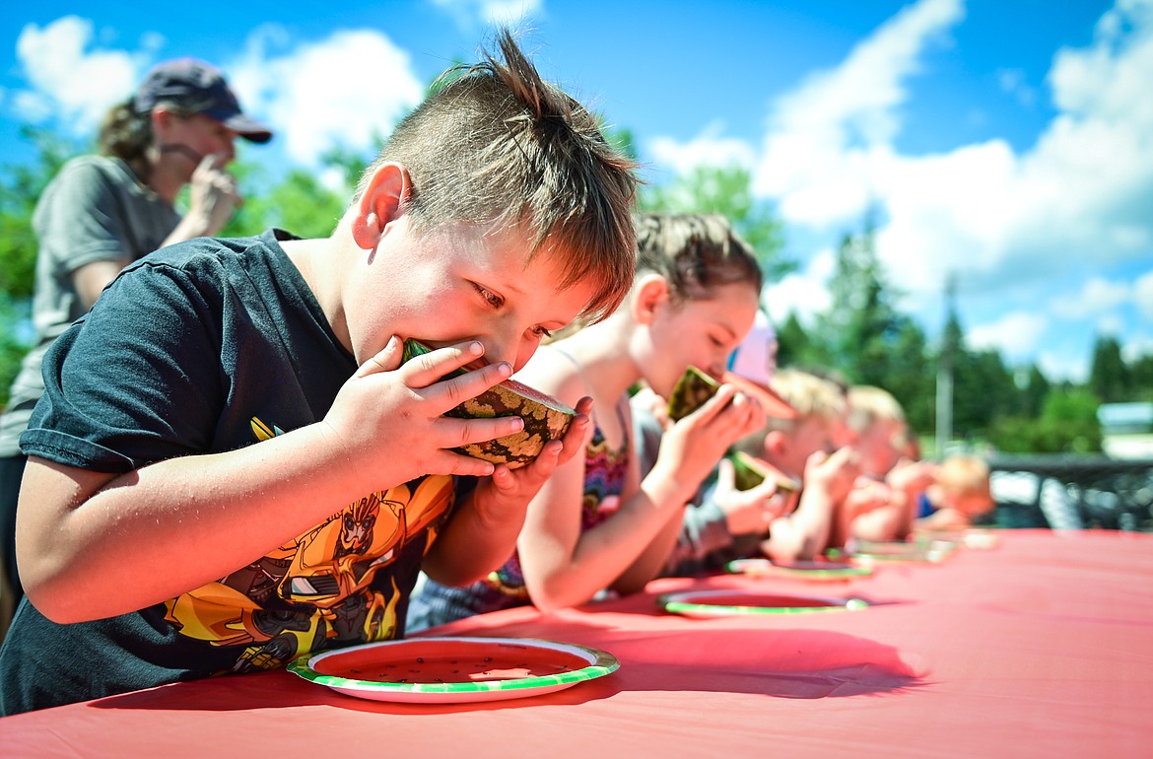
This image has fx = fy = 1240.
Input: How far is the slice of watermelon near 508,404 away from the green paper plate near 454,668? No need to be exact.
Output: The distance separating the slice of watermelon near 508,404 and the green paper plate near 454,668 is roughly 21 centimetres.
Input: How far off is the green paper plate near 454,668 from whoever took this picture? No need to be exact.
Output: The green paper plate near 454,668 sits 96 centimetres from the camera.
Input: Depth reading at the slice of watermelon near 508,404? No need to be exact.
Output: Measured from the camera, the slice of watermelon near 508,404 is 95 centimetres away.
Input: Is pixel 130,385 located more distant from the camera compared to pixel 563,494?
Output: No
